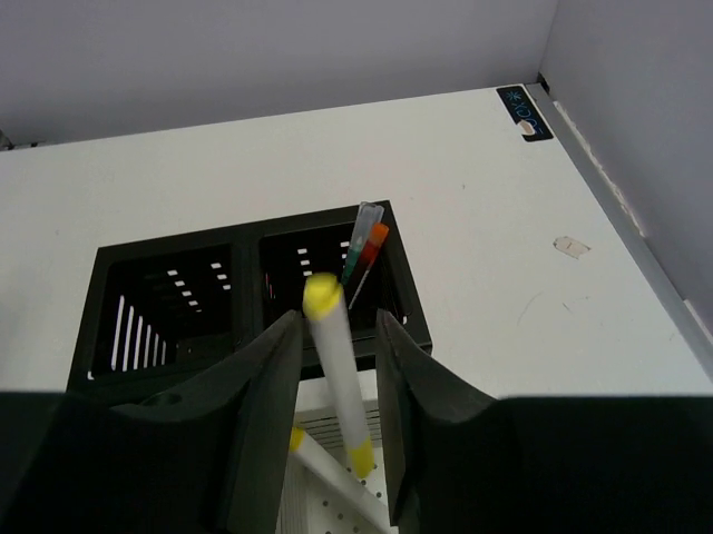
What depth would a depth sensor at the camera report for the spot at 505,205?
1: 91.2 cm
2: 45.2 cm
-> 2: 45.2 cm
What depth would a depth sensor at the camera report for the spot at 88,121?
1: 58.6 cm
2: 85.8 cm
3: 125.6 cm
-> 1: 58.6 cm
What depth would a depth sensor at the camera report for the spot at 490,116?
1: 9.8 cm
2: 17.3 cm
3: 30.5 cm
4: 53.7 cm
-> 4: 53.7 cm
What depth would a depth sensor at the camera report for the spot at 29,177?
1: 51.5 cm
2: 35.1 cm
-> 1: 51.5 cm
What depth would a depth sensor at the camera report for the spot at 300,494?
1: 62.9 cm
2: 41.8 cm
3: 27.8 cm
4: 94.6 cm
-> 3: 27.8 cm
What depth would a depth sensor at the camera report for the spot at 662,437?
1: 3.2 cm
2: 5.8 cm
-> 1: 3.2 cm
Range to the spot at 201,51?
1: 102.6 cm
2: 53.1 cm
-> 2: 53.1 cm
